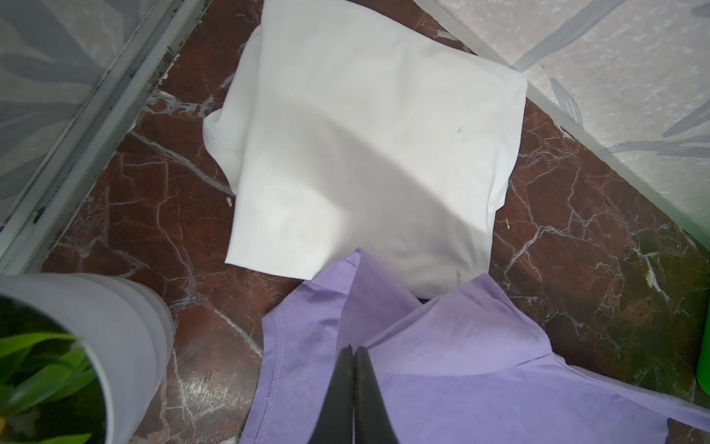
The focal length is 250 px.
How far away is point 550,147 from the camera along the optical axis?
33.8cm

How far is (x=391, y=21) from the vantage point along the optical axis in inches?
10.27

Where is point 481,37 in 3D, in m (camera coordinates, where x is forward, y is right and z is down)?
(0.335, 0.171, -0.230)

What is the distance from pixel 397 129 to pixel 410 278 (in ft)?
0.464

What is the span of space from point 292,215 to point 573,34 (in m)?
0.371

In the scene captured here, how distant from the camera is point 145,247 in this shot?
217 millimetres

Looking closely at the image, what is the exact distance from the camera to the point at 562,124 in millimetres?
367

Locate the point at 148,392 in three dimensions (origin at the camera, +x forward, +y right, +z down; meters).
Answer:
(0.152, -0.126, 0.098)

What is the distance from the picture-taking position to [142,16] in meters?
0.263

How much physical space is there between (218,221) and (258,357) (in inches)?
5.00

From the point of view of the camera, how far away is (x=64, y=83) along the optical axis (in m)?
0.226

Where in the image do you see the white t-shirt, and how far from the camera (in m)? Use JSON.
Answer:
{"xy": [365, 153], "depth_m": 0.242}

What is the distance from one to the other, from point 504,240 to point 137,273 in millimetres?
390

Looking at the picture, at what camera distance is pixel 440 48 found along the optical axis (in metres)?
0.268

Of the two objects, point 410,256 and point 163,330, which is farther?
point 410,256

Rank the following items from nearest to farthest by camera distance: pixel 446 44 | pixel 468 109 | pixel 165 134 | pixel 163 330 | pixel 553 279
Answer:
1. pixel 163 330
2. pixel 165 134
3. pixel 468 109
4. pixel 446 44
5. pixel 553 279

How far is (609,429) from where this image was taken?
1.022ft
